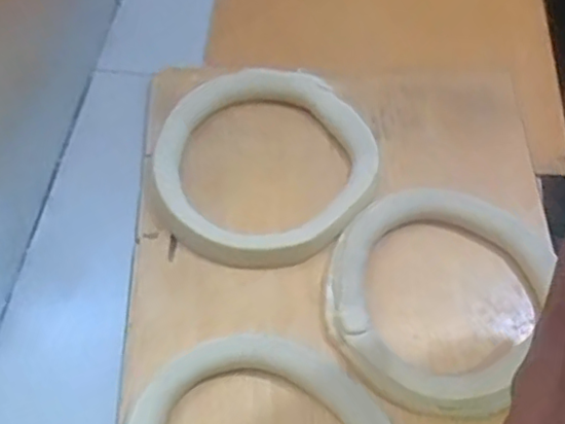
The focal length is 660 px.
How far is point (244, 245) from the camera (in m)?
0.66
